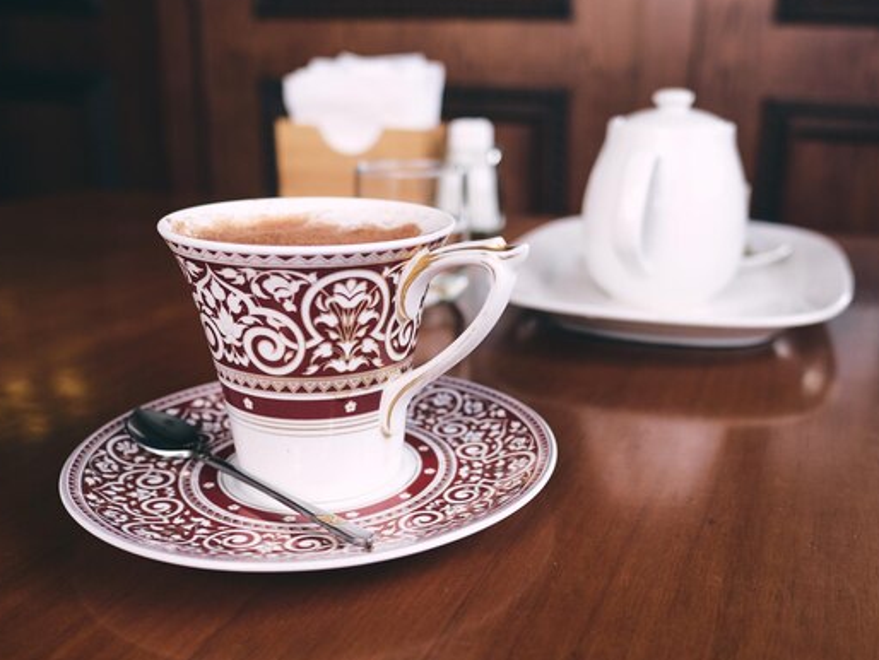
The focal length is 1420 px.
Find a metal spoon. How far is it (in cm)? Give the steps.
Pixel: (197, 448)
Edges: (130, 416), (371, 544)
Size in the image = √((371 − 130)² + (544 − 416)²) = 273 px
Physical size ≈ 8.9 cm
Distance = focal length × physical size / size in the image = 1420 × 8.9 / 273 = 46.3 cm
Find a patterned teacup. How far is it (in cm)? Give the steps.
Pixel: (325, 332)
Edges: (322, 199), (332, 506)
Size in the image = √((332 − 322)² + (506 − 199)²) = 307 px
Physical size ≈ 9.5 cm
Distance = focal length × physical size / size in the image = 1420 × 9.5 / 307 = 43.9 cm
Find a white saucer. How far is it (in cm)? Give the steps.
Pixel: (252, 537)
Edges: (67, 510), (553, 465)
Size in the image = √((553 − 67)² + (510 − 465)²) = 488 px
Physical size ≈ 15.1 cm
Distance = focal length × physical size / size in the image = 1420 × 15.1 / 488 = 43.9 cm
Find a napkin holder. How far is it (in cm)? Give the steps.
Pixel: (337, 166)
Edges: (276, 165), (445, 142)
Size in the image = √((445 − 276)² + (165 − 142)²) = 171 px
Physical size ≈ 9.7 cm
Distance = focal length × physical size / size in the image = 1420 × 9.7 / 171 = 80.5 cm
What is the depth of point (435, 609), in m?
0.41
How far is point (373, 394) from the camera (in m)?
0.45
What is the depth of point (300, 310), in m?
0.42
